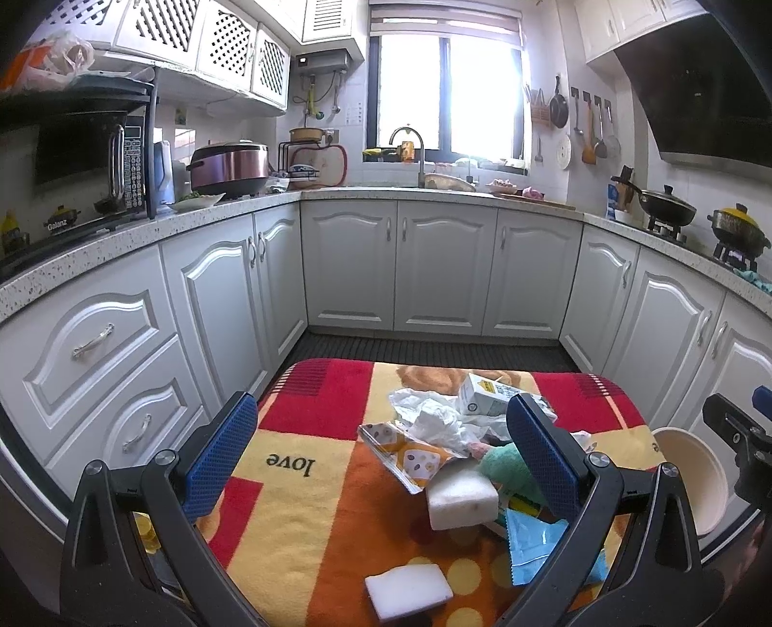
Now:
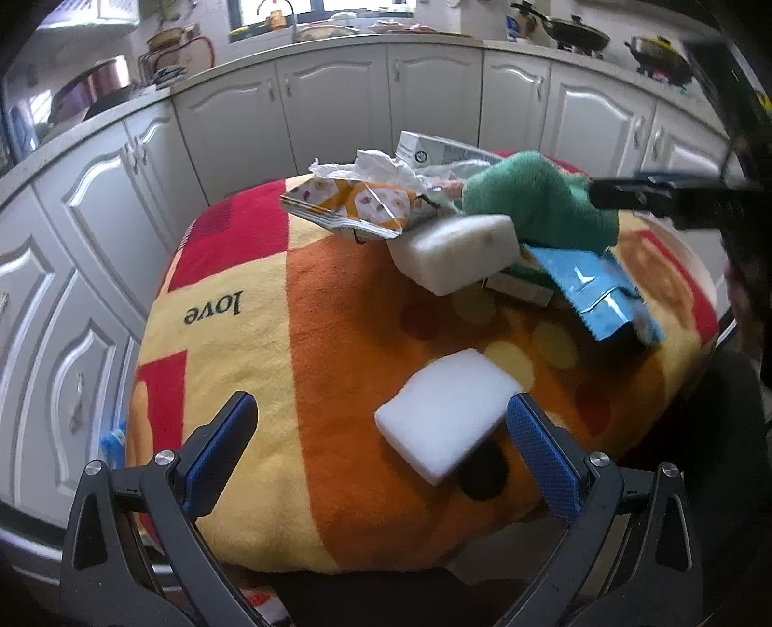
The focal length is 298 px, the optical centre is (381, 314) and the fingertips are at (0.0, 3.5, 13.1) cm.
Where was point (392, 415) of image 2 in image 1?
[374, 583]
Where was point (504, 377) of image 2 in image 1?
[445, 586]
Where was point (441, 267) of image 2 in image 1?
[437, 517]
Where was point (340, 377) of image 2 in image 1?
[357, 548]
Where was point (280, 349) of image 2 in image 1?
[327, 514]
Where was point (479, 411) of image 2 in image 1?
[422, 598]
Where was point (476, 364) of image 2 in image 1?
[436, 574]
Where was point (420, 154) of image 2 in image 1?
[472, 405]
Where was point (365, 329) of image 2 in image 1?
[385, 525]
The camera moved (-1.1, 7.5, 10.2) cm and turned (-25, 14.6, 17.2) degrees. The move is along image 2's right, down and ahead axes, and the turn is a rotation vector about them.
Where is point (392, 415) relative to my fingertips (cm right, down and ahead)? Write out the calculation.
In image 1: (374, 583)
Lens distortion: too large to triangulate
Estimated depth: about 12.3 cm
Right of the camera = (x - centre x) * depth / focal length = (392 - 381) * 12.3 / 298 = 0.5 cm
Down from the camera = (y - centre y) * depth / focal length = (415 - 314) * 12.3 / 298 = 4.2 cm
Offset = (right, down, depth) - fingertips = (0.5, 4.2, 12.3) - (0.0, 3.5, 13.1) = (0.5, 0.7, -0.8) cm
Between the fingers? yes
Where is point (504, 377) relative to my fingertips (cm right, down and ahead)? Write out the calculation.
In image 1: (445, 586)
Lens distortion: too large to triangulate
Estimated depth: about 13.0 cm
Right of the camera: about 5.8 cm
Down from the camera: about 3.0 cm
Offset = (right, down, depth) - fingertips = (5.8, 3.0, 13.0) - (0.0, 3.5, 13.1) = (5.8, -0.5, -0.1) cm
Between the fingers? no
